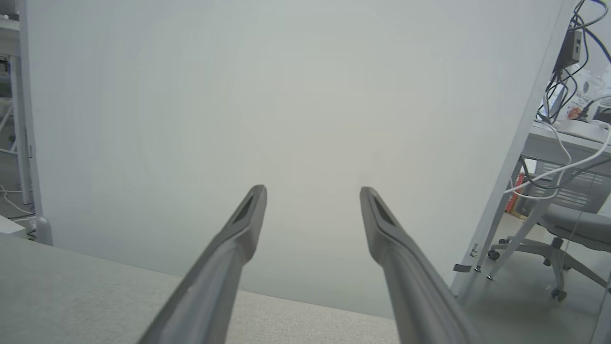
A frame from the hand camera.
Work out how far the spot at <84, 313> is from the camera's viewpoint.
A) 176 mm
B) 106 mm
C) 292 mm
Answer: C)
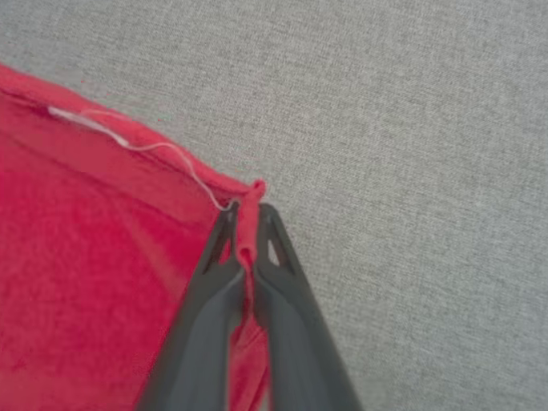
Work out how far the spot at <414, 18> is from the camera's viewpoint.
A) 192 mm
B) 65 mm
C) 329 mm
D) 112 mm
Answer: A)
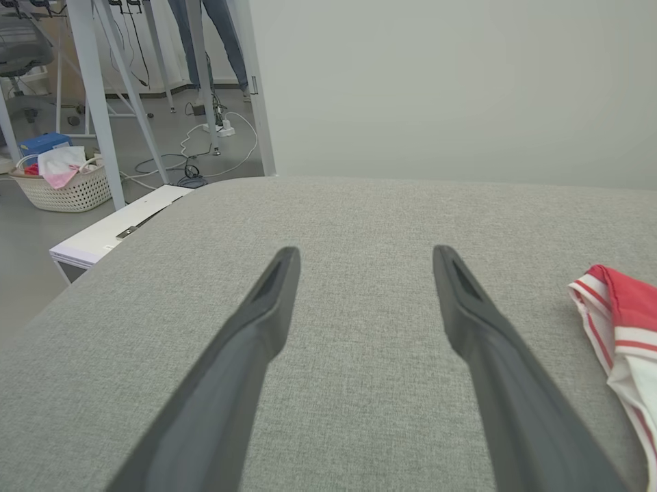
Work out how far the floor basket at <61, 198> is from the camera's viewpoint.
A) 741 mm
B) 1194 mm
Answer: B)
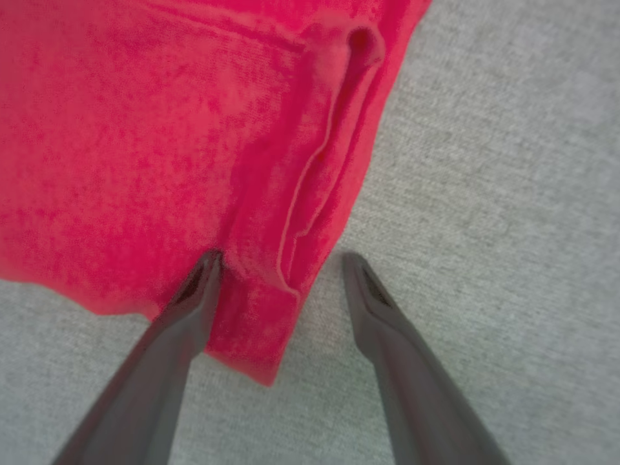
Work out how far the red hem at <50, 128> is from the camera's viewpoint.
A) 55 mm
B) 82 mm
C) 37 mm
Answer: B)
